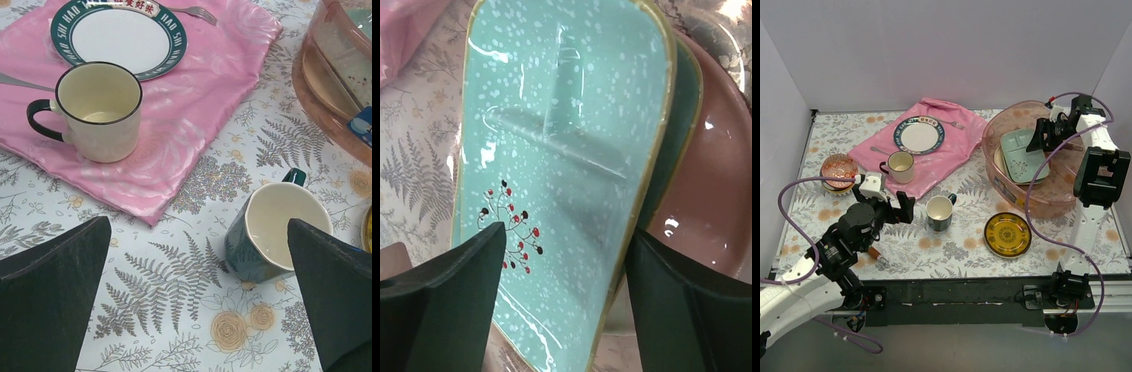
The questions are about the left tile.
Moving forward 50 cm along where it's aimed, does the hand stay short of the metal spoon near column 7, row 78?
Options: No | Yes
No

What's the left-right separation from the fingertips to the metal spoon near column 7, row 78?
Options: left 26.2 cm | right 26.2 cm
left 26.2 cm

